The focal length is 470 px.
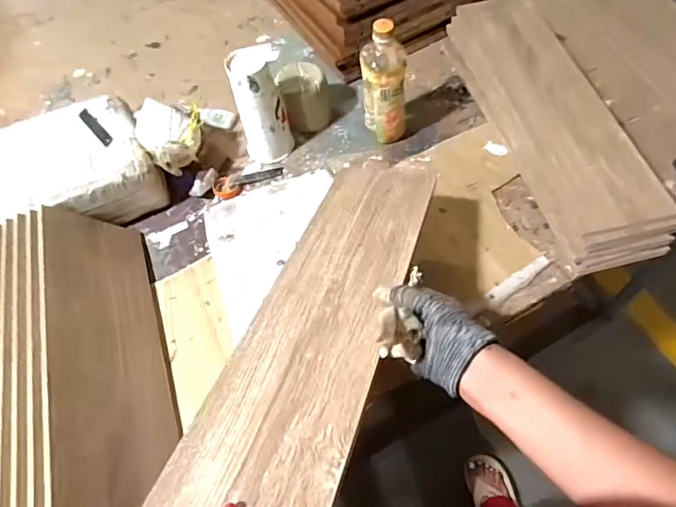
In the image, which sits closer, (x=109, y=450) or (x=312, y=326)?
(x=312, y=326)

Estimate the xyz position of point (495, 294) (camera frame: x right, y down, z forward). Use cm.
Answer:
(22.1, 5.8, 63.3)

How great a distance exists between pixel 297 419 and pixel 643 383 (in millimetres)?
1546

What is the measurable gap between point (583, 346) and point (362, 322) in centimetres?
146.4

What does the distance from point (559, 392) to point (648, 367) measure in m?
1.403

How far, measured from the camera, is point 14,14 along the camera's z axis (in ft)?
3.650

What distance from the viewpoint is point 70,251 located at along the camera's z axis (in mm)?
671

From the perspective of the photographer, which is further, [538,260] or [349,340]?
[538,260]

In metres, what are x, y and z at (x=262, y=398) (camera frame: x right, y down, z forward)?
(-0.064, 0.126, 0.398)

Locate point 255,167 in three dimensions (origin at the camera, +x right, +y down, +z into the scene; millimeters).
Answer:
(-143, -151, 857)

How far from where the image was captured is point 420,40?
0.982 metres

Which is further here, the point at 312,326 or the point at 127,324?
the point at 127,324

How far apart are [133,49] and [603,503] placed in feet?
3.791

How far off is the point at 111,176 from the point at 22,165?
144 mm

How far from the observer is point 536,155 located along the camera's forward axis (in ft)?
2.254

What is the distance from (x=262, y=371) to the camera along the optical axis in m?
0.420

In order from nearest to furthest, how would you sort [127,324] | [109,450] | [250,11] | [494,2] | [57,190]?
[109,450]
[127,324]
[57,190]
[494,2]
[250,11]

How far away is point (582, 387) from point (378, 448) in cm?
85.0

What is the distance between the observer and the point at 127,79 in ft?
3.315

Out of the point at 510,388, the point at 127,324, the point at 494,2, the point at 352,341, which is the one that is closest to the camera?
the point at 510,388

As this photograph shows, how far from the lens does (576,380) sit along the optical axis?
64.12 inches

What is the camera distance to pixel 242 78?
72.8 centimetres

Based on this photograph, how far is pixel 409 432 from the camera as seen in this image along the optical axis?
129.0 centimetres
